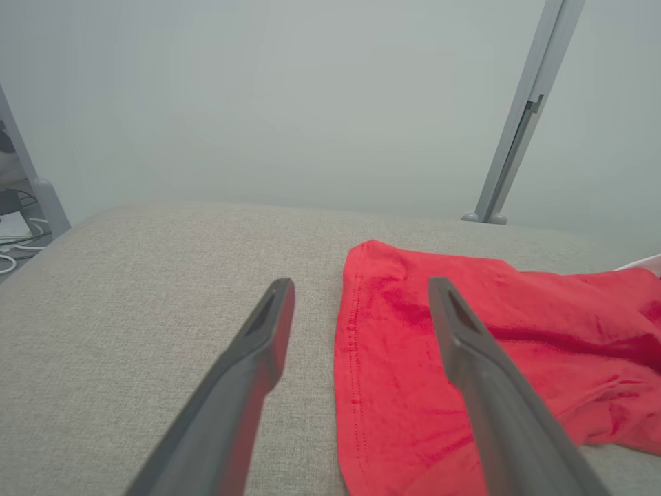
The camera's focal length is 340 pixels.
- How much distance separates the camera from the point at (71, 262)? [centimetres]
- around 35.3cm
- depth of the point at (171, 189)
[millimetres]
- around 748mm
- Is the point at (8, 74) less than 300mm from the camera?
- no
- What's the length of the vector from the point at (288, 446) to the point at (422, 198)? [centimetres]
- around 60.8cm
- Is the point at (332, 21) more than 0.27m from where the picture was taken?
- yes
